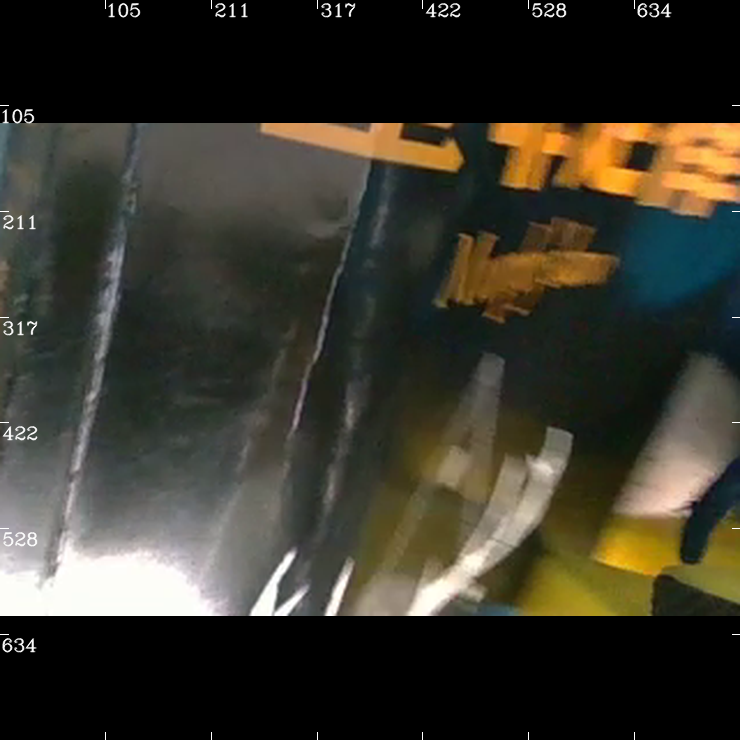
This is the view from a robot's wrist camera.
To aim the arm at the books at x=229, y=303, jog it 1 cm left and 3 cm up.
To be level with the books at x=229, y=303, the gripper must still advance 1 cm.
